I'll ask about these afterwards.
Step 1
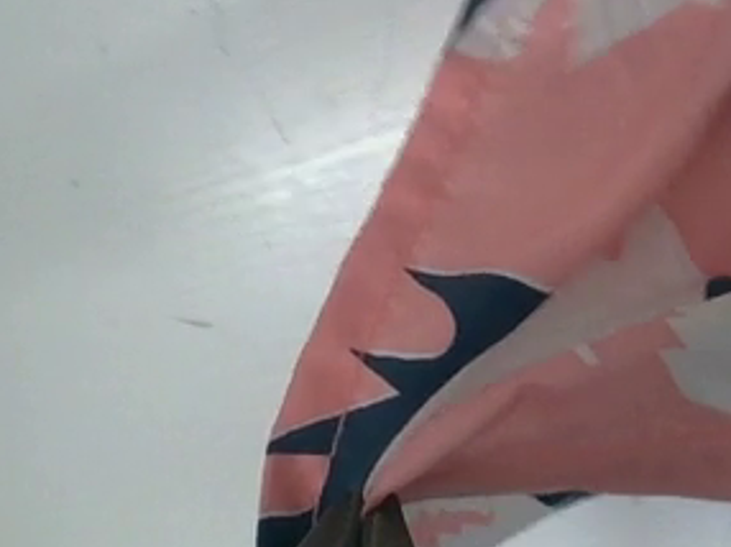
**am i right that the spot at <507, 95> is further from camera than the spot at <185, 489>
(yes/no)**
no

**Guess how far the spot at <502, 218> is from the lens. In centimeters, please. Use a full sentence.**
The spot at <502, 218> appears at a camera distance of 24.9 cm.

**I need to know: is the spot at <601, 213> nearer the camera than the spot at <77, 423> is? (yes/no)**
yes

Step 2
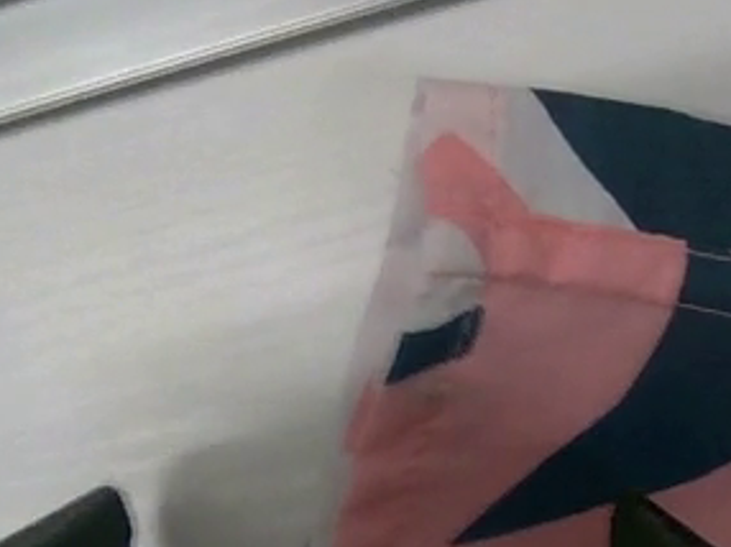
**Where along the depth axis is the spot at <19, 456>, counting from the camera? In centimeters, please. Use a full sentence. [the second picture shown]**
Along the camera's viewing axis, the spot at <19, 456> is 16.7 cm out.

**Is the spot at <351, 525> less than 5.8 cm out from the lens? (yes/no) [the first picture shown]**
no

